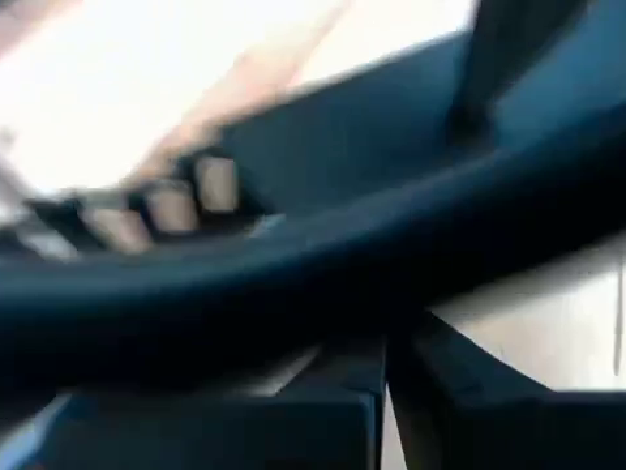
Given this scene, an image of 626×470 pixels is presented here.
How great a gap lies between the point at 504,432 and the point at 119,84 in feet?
0.578

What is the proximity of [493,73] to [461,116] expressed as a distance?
0.013 meters

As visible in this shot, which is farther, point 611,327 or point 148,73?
point 148,73

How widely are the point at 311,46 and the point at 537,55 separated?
119 mm

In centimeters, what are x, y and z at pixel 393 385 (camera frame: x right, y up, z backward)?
(1.7, -3.2, -8.9)

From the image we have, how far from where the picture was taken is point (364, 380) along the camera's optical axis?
6.1cm

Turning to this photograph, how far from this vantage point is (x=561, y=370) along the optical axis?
12.7 cm

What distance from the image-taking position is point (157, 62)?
0.177 m

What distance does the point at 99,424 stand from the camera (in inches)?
1.44

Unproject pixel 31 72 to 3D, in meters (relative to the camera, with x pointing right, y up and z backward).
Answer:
(-0.104, 0.061, -0.167)

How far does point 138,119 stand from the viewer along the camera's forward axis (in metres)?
0.161

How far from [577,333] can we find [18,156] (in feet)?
0.640

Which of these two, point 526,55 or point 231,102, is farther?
point 231,102

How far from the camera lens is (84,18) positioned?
185mm

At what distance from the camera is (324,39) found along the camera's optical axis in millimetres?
198

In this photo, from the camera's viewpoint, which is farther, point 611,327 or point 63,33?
point 63,33

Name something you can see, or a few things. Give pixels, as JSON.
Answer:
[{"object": "dark curved band", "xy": [361, 248]}]

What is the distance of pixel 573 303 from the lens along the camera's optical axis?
0.458 feet
